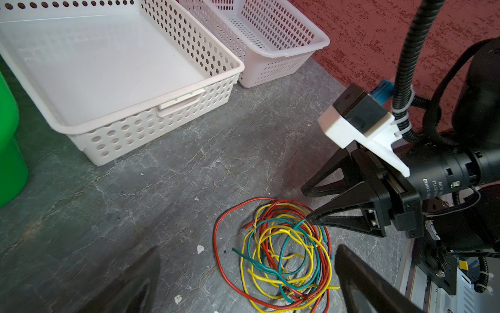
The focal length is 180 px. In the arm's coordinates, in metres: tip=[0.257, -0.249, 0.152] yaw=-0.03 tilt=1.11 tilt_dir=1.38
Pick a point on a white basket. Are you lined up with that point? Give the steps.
White basket: at (120, 71)
Going straight down, the gripper lands at: (211, 273)
Error right in the picture ≈ -0.195 m
Error up in the picture ≈ 0.280 m
Picture right, in the arm's axes = (cos(yaw), sin(yaw)) = (cos(-0.03), sin(-0.03)) = (1.000, -0.030)
Picture up, in the arm's axes = (-sin(yaw), cos(yaw)) = (0.030, 1.000)
Move = error right × picture right + error up × picture up = -0.195 × (1.000, -0.030) + 0.280 × (0.030, 1.000) = (-0.187, 0.286) m
New position = tip + move = (0.257, -0.249) + (-0.187, 0.286) = (0.070, 0.037) m
Length of the move = √((-0.187)² + 0.286²) = 0.342 m
Lined up (within 0.02 m)? 0.342 ≥ 0.02, so no
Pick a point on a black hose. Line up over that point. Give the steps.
Black hose: at (405, 80)
Going straight down, the gripper lands at: (211, 273)
Error right in the picture ≈ 0.093 m
Error up in the picture ≈ 0.096 m
Picture right, in the arm's axes = (cos(yaw), sin(yaw)) = (cos(-0.03), sin(-0.03)) = (1.000, -0.030)
Picture up, in the arm's axes = (-sin(yaw), cos(yaw)) = (0.030, 1.000)
Move = error right × picture right + error up × picture up = 0.093 × (1.000, -0.030) + 0.096 × (0.030, 1.000) = (0.096, 0.093) m
New position = tip + move = (0.257, -0.249) + (0.096, 0.093) = (0.353, -0.156) m
Length of the move = √(0.096² + 0.093²) = 0.134 m
Lined up before moving (within 0.02 m)? 0.134 ≥ 0.02, so no
